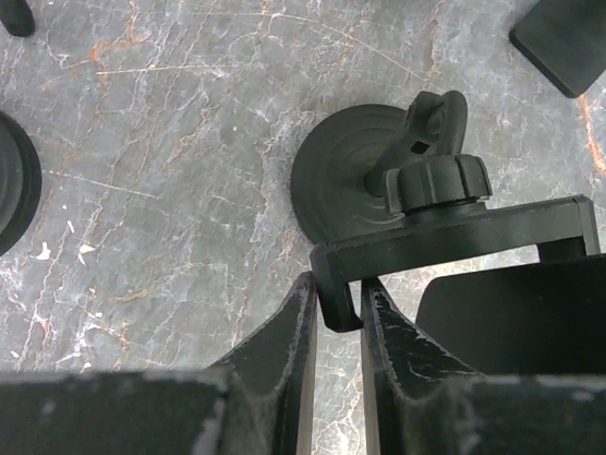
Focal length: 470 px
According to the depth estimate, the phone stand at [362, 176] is 30.8 centimeters from the camera.
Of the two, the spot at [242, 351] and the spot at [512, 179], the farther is the spot at [512, 179].
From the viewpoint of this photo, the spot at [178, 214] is 31.8 centimeters away.
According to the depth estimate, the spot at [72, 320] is 31.1 centimeters from the camera.
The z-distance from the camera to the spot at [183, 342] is 30.9 centimeters.
